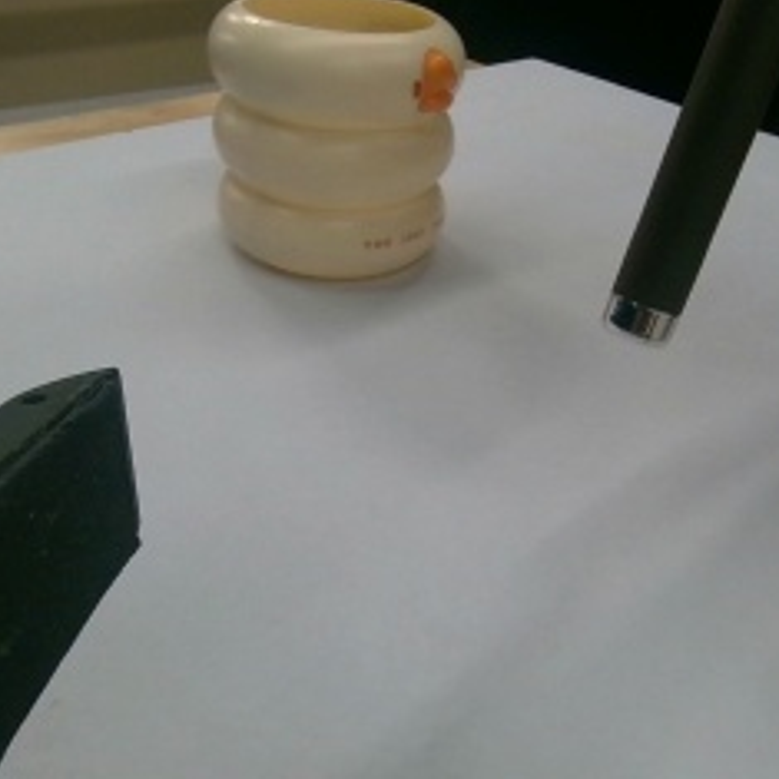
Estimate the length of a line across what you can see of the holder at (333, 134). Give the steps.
True size ≈ 9.6 cm
Edge pixels: (217, 135), (452, 135)
Size in the image = 452 − 217 = 235 px
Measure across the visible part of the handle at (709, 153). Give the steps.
True size ≈ 1.8 cm
Edge pixels: (671, 137), (741, 167)
Size in the image = √((741 − 671)² + (167 − 137)²) = 76 px
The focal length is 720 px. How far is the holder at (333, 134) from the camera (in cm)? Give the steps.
Depth = focal length × true size / size in the image = 720 × 9.6 / 235 = 29.4 cm
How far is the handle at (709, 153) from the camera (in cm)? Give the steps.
Depth = focal length × true size / size in the image = 720 × 1.8 / 76 = 17.1 cm
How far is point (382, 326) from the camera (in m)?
0.291
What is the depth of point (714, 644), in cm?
18.9
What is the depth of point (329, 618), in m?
0.184
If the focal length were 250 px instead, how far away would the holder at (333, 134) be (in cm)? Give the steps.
Depth = focal length × true size / size in the image = 250 × 9.6 / 235 = 10.2 cm
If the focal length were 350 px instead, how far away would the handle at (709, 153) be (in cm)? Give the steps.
Depth = focal length × true size / size in the image = 350 × 1.8 / 76 = 8.3 cm
